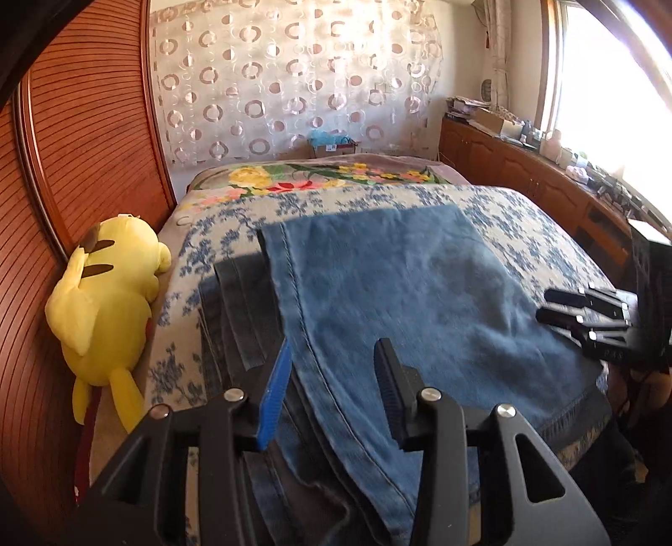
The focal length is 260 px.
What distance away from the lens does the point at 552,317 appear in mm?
174

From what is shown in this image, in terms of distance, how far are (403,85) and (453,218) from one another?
202.7 centimetres

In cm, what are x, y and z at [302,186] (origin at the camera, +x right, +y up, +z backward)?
(-14.0, 41.2, -108.3)

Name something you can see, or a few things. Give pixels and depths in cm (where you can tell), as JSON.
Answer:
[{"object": "wooden wardrobe", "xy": [84, 126]}, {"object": "yellow plush toy", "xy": [105, 303]}, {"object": "floral blanket", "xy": [315, 174], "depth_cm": 116.5}, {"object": "flowered bedspread", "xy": [525, 235], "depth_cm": 34.3}]

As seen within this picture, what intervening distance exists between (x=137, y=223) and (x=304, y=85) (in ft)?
5.545

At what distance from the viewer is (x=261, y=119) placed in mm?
1617

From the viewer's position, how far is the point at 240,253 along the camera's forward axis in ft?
0.962

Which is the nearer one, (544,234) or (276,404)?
(276,404)

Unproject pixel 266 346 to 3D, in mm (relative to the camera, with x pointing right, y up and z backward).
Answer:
(-42, -42, -154)

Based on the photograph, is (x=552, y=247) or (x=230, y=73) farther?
(x=230, y=73)

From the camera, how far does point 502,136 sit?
131.4 centimetres

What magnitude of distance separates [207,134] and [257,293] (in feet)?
6.643

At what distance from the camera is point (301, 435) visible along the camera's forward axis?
116 mm

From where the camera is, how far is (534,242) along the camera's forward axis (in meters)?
0.332

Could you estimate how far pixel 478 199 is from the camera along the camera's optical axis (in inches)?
16.65

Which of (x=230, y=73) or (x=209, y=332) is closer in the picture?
(x=209, y=332)

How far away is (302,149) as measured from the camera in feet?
6.078

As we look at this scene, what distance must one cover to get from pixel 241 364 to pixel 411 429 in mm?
121
